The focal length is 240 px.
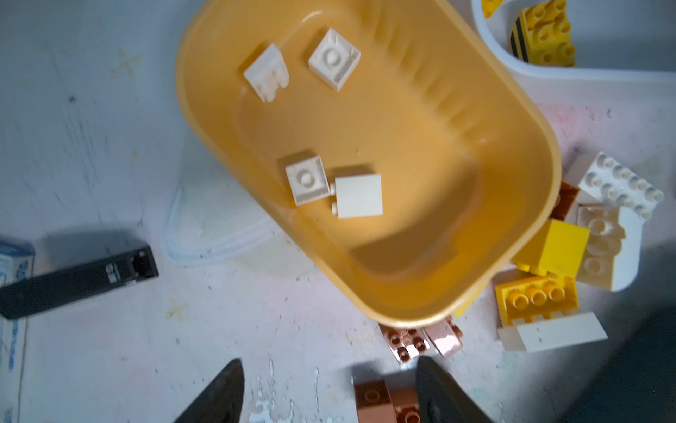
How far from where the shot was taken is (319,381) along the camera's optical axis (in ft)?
0.769

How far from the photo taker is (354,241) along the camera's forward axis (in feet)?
0.720

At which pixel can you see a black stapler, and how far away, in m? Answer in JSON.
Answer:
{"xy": [80, 279], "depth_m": 0.192}

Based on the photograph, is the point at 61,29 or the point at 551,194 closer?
the point at 551,194

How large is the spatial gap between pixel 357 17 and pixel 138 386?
1.244ft

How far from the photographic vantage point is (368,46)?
0.204 meters

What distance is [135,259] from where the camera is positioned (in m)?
0.208

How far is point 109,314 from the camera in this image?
0.231 metres

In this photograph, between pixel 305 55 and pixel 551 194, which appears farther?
pixel 305 55

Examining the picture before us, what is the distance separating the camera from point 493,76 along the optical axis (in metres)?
0.149

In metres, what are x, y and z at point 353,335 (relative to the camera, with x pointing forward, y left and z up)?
(0.230, -0.023, -0.097)

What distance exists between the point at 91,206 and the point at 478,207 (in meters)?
0.356

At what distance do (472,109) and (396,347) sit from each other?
0.191 metres

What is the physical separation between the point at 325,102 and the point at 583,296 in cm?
29.7

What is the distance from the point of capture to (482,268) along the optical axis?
0.163m

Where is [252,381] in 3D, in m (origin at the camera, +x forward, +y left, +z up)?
(0.235, 0.077, -0.141)

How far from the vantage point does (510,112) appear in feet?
0.514
